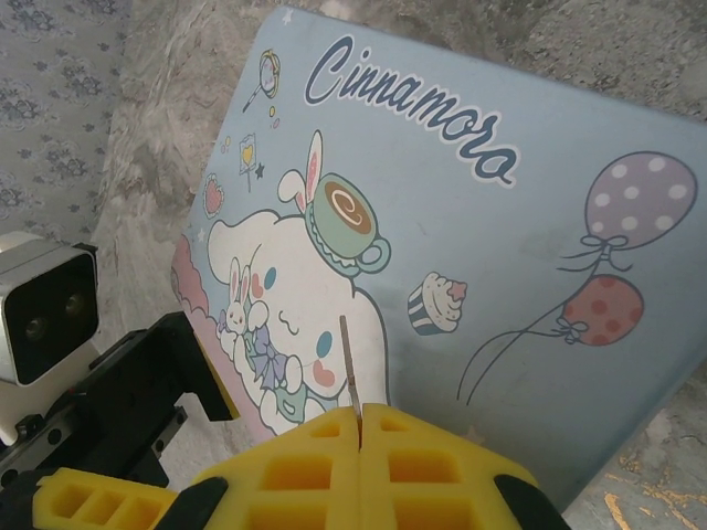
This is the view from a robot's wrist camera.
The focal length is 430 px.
Q1. Using depth, how far is the spot at (x=25, y=325) from the spot at (x=99, y=371) in centimeters? Number only.
A1. 5.0

Q2. Can you tell me whether the spot at (x=325, y=328) or the spot at (x=80, y=399) is closer to the camera?
A2. spot at (x=325, y=328)

Q3. Kindly provide the distance between the spot at (x=60, y=373) and the spot at (x=642, y=39). Measure in centimeters. Number only.
A3. 25.7

Q4. Looking at this photo, is the spot at (x=99, y=371) farther from the camera than the spot at (x=642, y=39)?
A4. Yes

Q5. Looking at this photo, is the spot at (x=25, y=325) or the spot at (x=60, y=373) farther from where the picture was taken?
A5. spot at (x=60, y=373)

Q6. Need depth of the spot at (x=229, y=340) from the camera. Measure in centimeters. Number only.
A6. 15.7

